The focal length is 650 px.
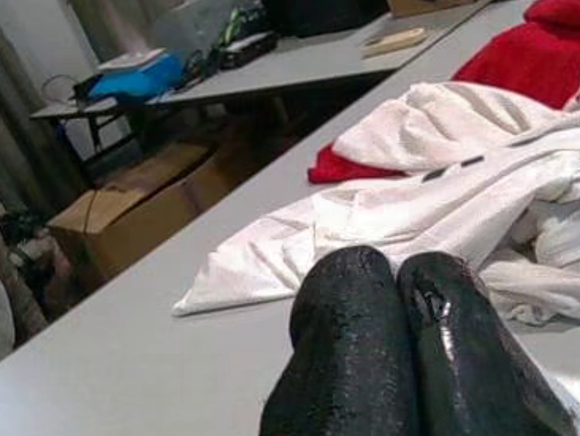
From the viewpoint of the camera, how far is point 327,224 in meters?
0.606

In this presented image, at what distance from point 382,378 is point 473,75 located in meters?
0.688

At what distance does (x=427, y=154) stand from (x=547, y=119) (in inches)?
4.92

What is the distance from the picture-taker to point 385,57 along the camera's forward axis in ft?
3.659

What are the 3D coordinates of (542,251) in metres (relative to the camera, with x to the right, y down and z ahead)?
(0.166, 0.022, 0.412)

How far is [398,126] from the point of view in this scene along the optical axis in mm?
719

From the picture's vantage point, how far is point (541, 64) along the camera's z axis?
646 mm

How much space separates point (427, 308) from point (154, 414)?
1.491 feet

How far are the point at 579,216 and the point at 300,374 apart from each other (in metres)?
0.384

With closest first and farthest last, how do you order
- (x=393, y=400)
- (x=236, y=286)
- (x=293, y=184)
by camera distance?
(x=393, y=400), (x=236, y=286), (x=293, y=184)

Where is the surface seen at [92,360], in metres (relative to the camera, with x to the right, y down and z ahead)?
(-0.181, 0.132, 0.602)

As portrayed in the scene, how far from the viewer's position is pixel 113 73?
1.606 m

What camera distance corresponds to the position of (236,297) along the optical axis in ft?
1.921

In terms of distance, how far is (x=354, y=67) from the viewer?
1.140 m

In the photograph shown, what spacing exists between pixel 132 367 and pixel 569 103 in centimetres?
47.1

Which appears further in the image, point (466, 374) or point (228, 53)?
point (228, 53)

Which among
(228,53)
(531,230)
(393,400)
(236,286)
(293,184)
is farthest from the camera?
(228,53)

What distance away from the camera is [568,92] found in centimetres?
60.9

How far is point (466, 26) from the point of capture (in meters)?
1.103

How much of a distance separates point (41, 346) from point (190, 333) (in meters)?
0.193

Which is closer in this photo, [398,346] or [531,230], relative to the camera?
[398,346]

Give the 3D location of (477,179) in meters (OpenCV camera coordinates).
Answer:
(0.147, -0.029, 0.494)

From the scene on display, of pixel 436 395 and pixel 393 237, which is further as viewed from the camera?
pixel 393 237
